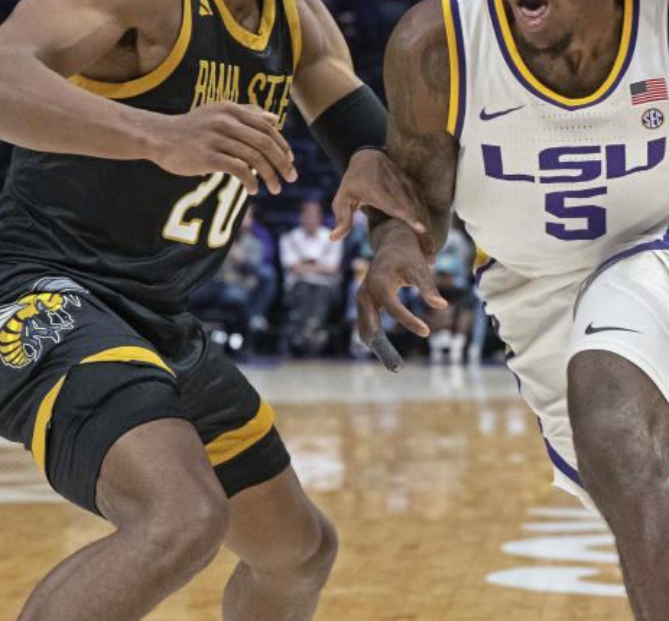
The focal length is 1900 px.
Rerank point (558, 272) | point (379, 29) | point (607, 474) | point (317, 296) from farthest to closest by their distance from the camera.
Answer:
point (379, 29)
point (317, 296)
point (558, 272)
point (607, 474)

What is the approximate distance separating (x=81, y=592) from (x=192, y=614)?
2557 millimetres

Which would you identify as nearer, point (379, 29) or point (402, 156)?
point (402, 156)

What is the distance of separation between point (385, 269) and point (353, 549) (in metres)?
3.41

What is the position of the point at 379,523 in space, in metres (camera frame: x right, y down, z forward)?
(0.17, 0.79, 7.01)

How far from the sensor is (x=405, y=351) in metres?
15.6

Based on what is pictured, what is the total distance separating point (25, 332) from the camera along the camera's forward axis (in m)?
3.13

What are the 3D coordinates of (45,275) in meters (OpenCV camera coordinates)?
(-0.49, -0.06, 3.25)

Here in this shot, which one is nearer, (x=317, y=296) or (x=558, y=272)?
(x=558, y=272)

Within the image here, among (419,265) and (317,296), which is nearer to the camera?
(419,265)

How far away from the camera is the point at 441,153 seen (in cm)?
335

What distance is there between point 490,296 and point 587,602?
84.7 inches

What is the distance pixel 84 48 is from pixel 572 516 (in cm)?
459

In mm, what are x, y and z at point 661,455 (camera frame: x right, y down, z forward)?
(513, 228, 2969)

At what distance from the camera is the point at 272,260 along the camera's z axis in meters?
16.0

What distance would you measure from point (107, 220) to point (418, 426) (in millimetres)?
7087

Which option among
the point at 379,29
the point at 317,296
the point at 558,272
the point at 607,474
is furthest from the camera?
the point at 379,29

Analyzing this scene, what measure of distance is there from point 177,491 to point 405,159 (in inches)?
31.4

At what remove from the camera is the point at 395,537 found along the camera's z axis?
21.9 feet

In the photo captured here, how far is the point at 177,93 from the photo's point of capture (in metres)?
3.25

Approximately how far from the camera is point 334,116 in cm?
365

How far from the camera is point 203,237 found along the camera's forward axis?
11.2ft

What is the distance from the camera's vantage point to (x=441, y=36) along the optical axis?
10.9 feet
